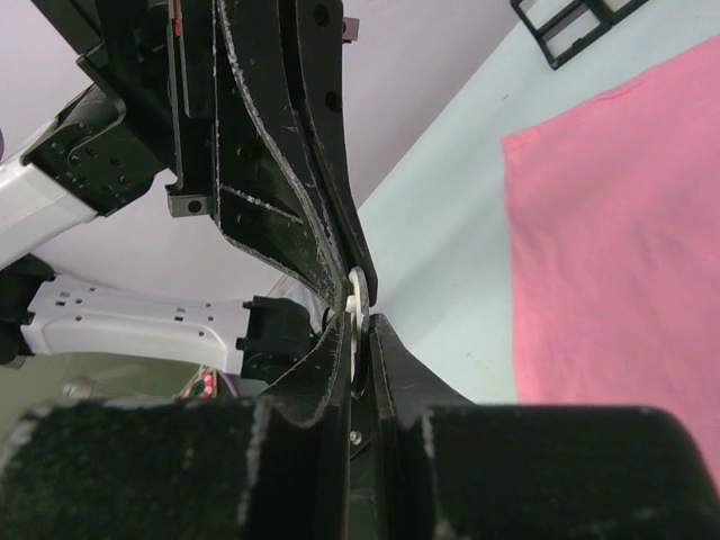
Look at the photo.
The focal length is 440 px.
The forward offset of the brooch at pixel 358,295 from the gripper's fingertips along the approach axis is 0.5 centimetres.
